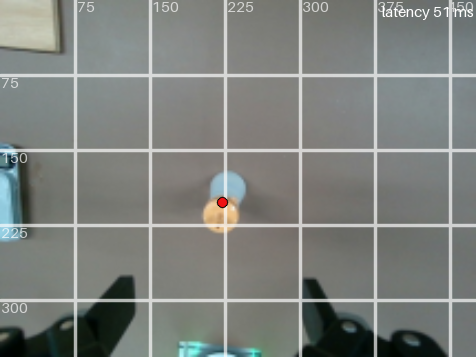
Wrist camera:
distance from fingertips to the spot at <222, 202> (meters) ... 0.26
